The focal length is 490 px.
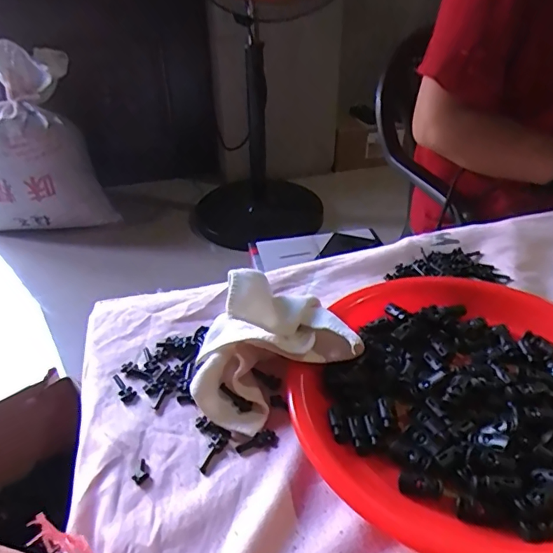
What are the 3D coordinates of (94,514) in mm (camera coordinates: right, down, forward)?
(-116, 152, 313)

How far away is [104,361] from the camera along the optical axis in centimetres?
41.0

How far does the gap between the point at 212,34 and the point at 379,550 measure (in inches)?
55.36

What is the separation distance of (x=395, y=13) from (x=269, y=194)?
2.404 feet

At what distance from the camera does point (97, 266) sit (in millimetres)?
1541

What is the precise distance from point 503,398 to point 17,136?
1262mm

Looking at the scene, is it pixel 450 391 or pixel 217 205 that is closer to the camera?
pixel 450 391

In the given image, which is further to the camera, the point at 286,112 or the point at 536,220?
the point at 286,112

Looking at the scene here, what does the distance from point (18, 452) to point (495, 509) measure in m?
0.755

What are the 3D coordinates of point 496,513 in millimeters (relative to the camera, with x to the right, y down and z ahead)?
(130, 141, 291)

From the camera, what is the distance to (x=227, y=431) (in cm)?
35.4

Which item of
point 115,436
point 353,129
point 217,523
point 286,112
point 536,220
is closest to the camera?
point 217,523

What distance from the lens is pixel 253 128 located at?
1318 mm

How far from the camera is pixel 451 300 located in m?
0.443

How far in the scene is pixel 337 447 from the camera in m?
0.336

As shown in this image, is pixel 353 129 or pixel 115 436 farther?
pixel 353 129

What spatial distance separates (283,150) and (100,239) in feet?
2.072

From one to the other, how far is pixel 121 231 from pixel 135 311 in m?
1.060

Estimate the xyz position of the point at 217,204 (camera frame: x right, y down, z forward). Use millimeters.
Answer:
(-179, -218, 1483)

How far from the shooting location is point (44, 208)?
136.6 centimetres

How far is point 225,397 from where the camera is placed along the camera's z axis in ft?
1.227

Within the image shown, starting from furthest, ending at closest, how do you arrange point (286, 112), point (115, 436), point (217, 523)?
point (286, 112)
point (115, 436)
point (217, 523)

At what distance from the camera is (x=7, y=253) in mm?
1541
